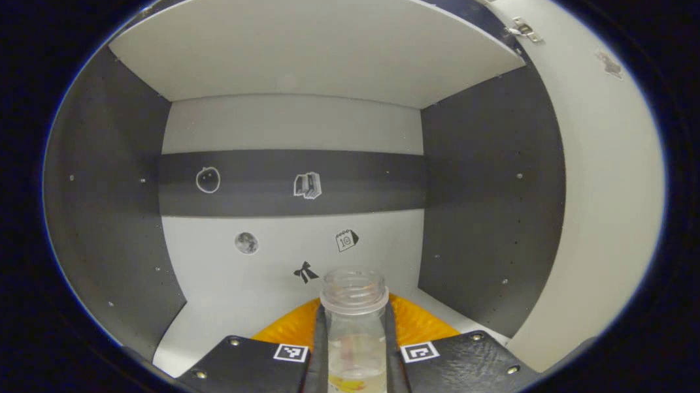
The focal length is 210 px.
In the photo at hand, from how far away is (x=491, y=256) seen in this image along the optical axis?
24.6 centimetres

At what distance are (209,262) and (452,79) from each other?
535 millimetres

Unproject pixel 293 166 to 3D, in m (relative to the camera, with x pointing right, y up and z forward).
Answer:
(-0.092, 0.056, 0.331)

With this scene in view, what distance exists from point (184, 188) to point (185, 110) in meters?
0.170

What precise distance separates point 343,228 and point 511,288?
0.295 metres

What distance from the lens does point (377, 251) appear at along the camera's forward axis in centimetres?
37.7

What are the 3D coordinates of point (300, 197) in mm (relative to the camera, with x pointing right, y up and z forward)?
(-81, -2, 336)

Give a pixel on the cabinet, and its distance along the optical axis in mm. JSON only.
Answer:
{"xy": [491, 200], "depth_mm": 252}

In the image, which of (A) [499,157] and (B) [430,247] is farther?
(B) [430,247]

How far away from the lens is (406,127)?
0.388 meters

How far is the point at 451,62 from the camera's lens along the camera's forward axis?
203mm

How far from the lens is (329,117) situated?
1.132 feet

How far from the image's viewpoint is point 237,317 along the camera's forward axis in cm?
29.7

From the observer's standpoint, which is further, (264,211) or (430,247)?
(430,247)

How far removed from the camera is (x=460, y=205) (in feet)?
1.034

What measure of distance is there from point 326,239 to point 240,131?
0.842ft

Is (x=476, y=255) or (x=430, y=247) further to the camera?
(x=430, y=247)

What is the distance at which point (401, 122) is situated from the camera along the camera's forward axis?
1.262 ft
